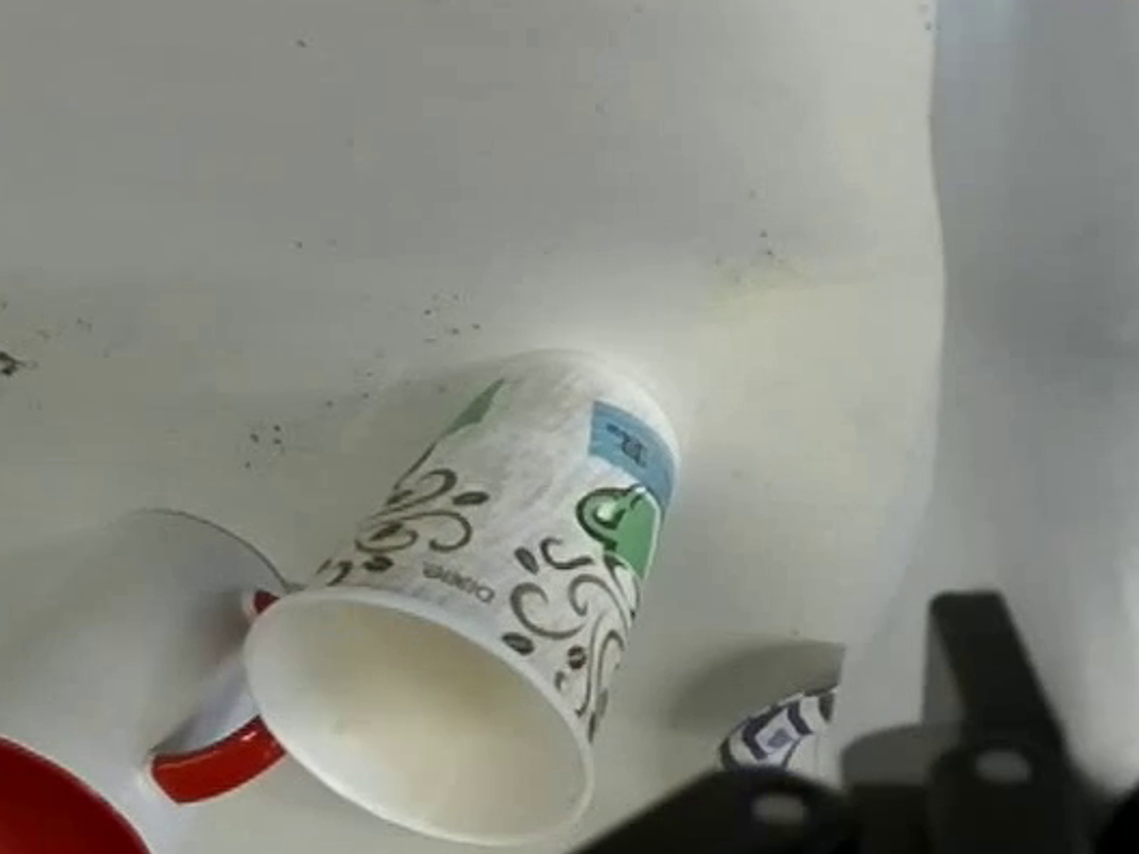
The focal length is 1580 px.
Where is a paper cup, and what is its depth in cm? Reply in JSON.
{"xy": [454, 594], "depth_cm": 35.5}
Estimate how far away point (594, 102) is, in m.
0.379
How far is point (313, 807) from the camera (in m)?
0.644
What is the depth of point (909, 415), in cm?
41.4
